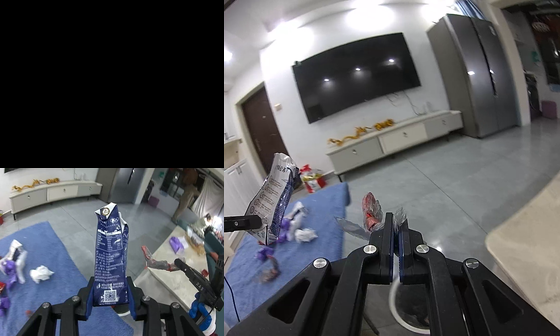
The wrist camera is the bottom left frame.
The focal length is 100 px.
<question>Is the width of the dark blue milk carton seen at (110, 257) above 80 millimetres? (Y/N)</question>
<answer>N</answer>
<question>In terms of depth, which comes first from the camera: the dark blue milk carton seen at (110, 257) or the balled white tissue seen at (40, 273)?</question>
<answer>The dark blue milk carton</answer>
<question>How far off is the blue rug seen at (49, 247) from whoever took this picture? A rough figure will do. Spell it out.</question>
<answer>Three hundred twenty-eight millimetres</answer>
